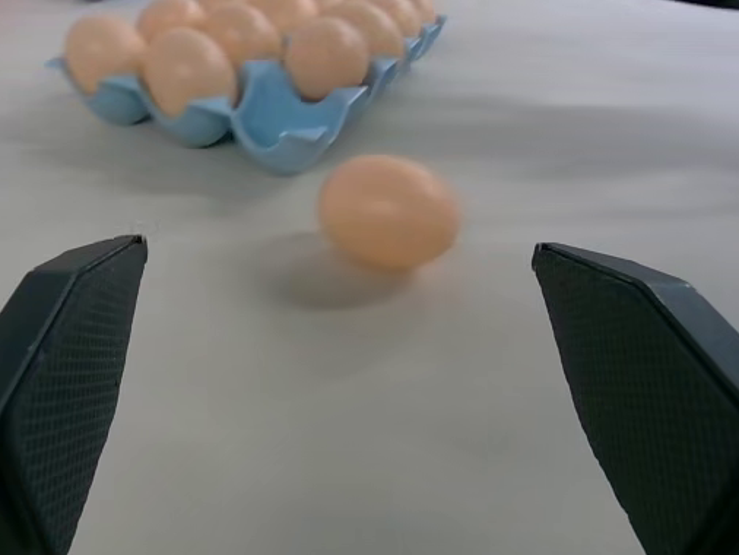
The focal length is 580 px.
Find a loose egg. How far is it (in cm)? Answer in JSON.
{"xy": [389, 211], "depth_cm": 19.2}
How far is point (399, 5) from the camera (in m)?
0.35
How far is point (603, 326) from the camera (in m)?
0.08
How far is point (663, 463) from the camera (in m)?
0.07
